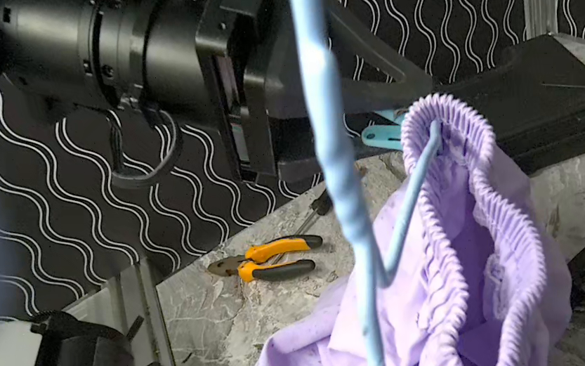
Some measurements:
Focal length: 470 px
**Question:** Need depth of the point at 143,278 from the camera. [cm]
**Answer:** 68.9cm

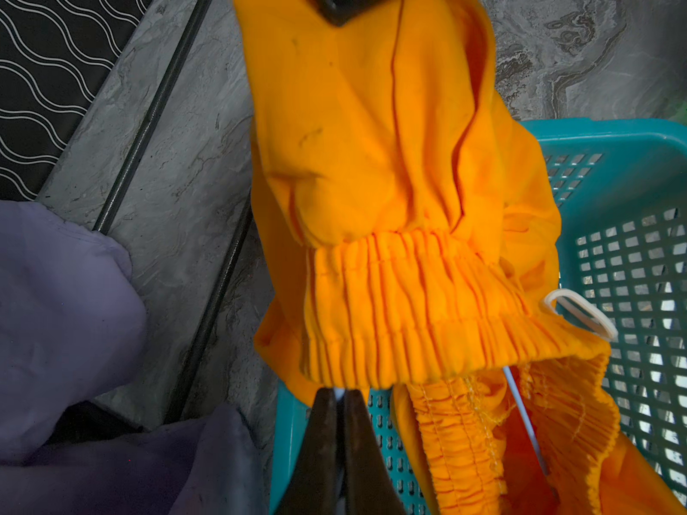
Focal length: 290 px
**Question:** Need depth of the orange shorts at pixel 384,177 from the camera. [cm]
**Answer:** 9.1cm

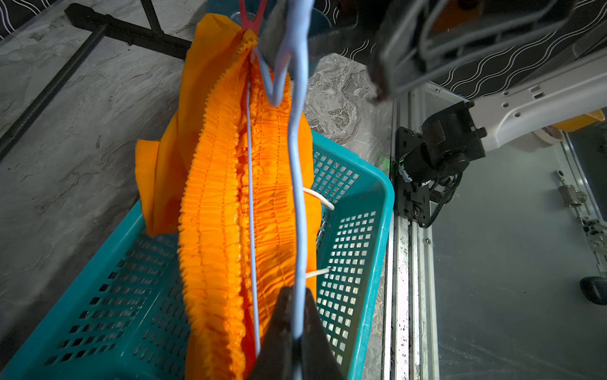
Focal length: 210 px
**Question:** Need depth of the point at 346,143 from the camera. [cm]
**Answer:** 43.8cm

